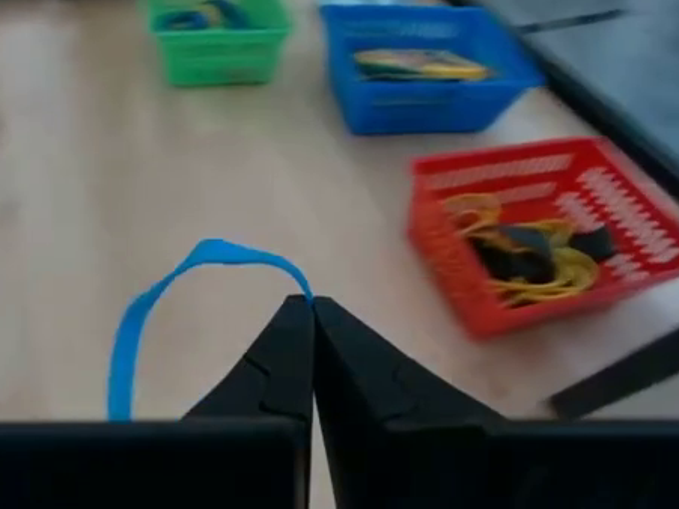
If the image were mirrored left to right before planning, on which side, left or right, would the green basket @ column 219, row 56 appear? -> right
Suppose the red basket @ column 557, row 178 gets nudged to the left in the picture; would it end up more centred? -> yes
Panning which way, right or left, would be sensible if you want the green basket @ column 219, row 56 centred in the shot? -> left
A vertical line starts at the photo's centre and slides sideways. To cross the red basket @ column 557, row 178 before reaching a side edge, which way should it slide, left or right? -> right
